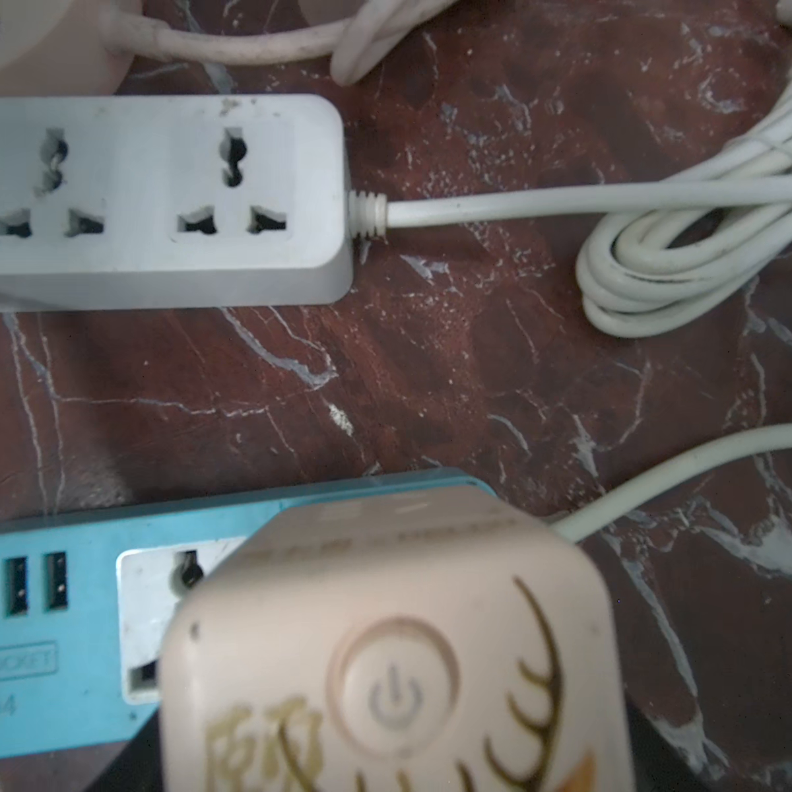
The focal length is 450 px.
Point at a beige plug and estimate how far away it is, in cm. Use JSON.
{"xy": [390, 650], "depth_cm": 5.2}
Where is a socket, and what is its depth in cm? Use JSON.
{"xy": [12, 628], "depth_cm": 10.7}
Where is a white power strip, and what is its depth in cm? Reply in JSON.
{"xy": [117, 202], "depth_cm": 12.3}
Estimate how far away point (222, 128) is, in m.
0.13
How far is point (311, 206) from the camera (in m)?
0.12
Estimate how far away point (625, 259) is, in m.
0.14
